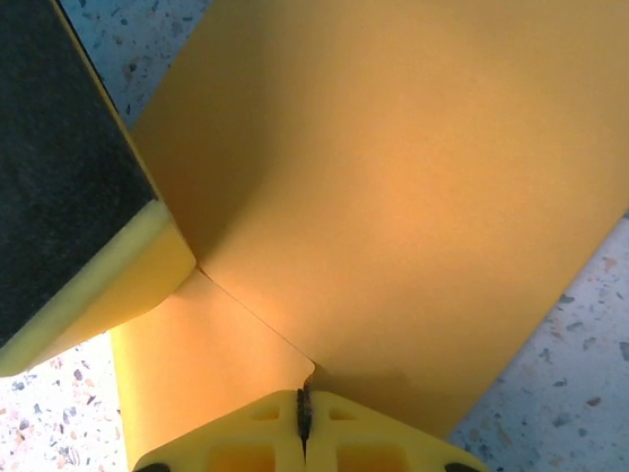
From the lens, the spot at pixel (x=312, y=241) is about 9.7 cm away.
Relative to the camera, the spot at pixel (x=211, y=431) sits at a depth of 7.1 cm.
Of the spot at pixel (x=435, y=463) and the spot at pixel (x=185, y=192), the one with the larger depth is the spot at pixel (x=185, y=192).
The estimated depth of the spot at pixel (x=456, y=410) from the camera is 8.9 cm.
